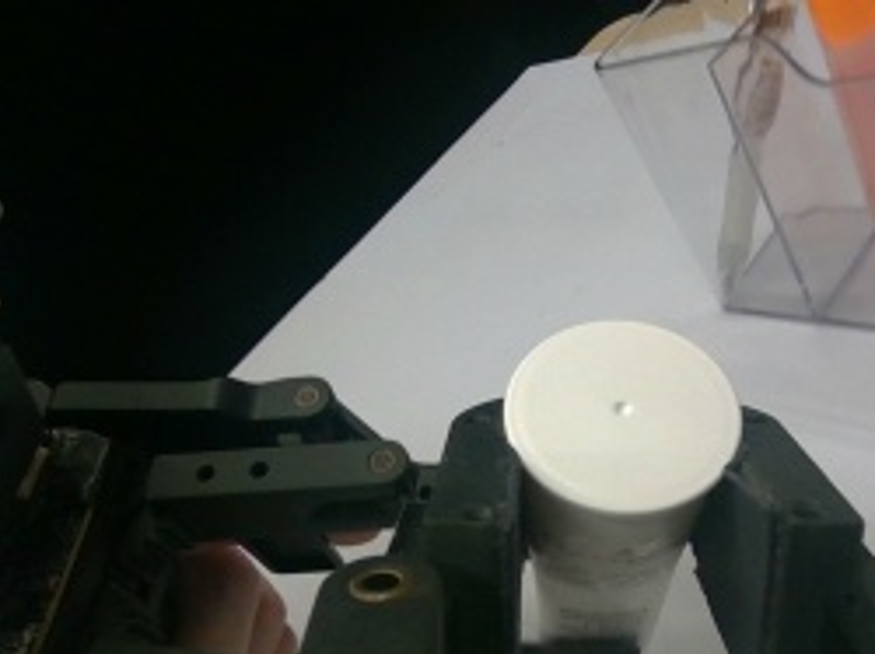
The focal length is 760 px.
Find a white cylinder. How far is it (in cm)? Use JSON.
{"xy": [621, 400], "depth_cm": 8.9}
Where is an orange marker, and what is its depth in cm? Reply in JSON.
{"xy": [841, 36], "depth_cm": 20.1}
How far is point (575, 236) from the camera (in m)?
0.38
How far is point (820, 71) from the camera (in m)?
0.21
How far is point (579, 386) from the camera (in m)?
0.09
